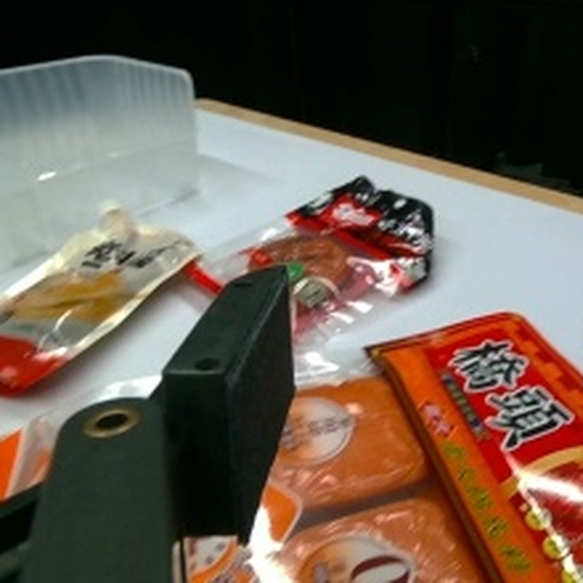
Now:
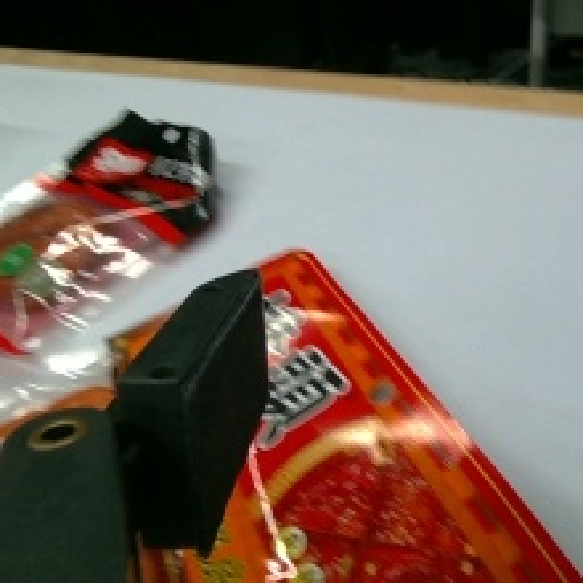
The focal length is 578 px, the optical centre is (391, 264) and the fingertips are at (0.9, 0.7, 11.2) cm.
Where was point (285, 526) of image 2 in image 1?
[534, 507]
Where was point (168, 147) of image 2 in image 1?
[396, 211]
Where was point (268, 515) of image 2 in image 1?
[520, 496]
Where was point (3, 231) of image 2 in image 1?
[276, 249]
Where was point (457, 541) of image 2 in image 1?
out of view
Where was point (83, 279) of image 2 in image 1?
[337, 299]
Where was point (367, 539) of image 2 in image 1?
out of view
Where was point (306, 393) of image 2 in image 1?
[536, 417]
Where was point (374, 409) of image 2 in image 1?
out of view
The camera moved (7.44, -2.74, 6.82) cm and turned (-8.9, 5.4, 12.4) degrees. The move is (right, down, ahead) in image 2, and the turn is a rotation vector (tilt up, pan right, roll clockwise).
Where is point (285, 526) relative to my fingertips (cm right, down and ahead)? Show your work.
Match in image 1: (534, 507)
Lens distortion: small
With the camera's turn undone = (534, 507) rotated by (8.9, -5.4, -12.4) degrees = (508, 376)
Parallax in x = 508 - 285 = 223 px
Pixels from centre = 508 - 391 = 117 px
Depth = (focal length * move right - pixels from centre * move ahead) / parallax = (578 * 7.44 - 117 * 6.82) / 223 = (4300.32 - 797.94) / 223 = 3502.38 / 223 = 15.7 cm
Right of the camera = (x - centre x) * depth / focal length = (285 - 391) * 15.7 / 578 = -2.9 cm
Down from the camera = (y - centre y) * depth / focal length = (526 - 264) * 15.7 / 578 = 7.1 cm
From the fingertips = (right, down, depth) - fingertips = (-2.9, 7.1, 15.7) - (0.9, 0.7, 11.2) = (-3.8, 6.4, 4.5) cm
Is that point where the fingertips would close? no
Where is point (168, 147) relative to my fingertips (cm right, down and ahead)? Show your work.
Match in image 1: (396, 211)
Lens distortion: small
With the camera's turn undone = (396, 211) rotated by (8.9, -5.4, -12.4) degrees = (319, 125)
Parallax in x = 319 - 168 = 151 px
Pixels from centre = 319 - 391 = -72 px
Depth = (focal length * move right - pixels from centre * move ahead) / parallax = (578 * 7.44 - (-72) * 6.82) / 151 = (4300.32 - (-491.04)) / 151 = 4791.36 / 151 = 31.7 cm
Right of the camera = (x - centre x) * depth / focal length = (168 - 391) * 31.7 / 578 = -12.2 cm
Down from the camera = (y - centre y) * depth / focal length = (147 - 264) * 31.7 / 578 = -6.4 cm
From the fingertips = (right, down, depth) - fingertips = (-12.2, -6.4, 31.7) - (0.9, 0.7, 11.2) = (-13.1, -7.1, 20.5) cm
Is that point where the fingertips would close? no
